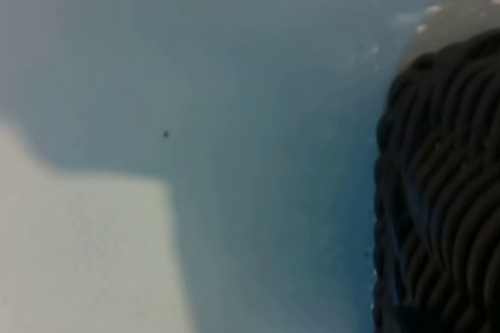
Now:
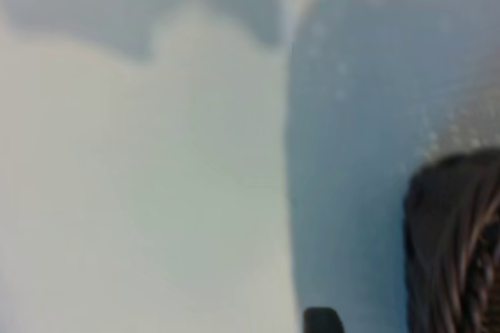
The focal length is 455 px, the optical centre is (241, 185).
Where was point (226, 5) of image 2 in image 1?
out of view
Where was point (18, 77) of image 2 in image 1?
out of view
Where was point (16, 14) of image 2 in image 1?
out of view
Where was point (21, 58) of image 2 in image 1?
out of view
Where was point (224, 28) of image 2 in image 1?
out of view
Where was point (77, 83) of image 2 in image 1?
out of view
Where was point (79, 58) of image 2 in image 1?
out of view
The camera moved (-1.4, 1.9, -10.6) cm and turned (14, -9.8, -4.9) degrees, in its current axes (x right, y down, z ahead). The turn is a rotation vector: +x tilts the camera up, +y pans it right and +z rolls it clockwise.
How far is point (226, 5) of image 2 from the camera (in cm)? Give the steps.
Same point in image 1: out of view, so can't triangulate
Estimated depth: about 20.8 cm
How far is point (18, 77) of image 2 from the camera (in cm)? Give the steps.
Same point in image 1: out of view, so can't triangulate
Estimated depth: about 21.2 cm
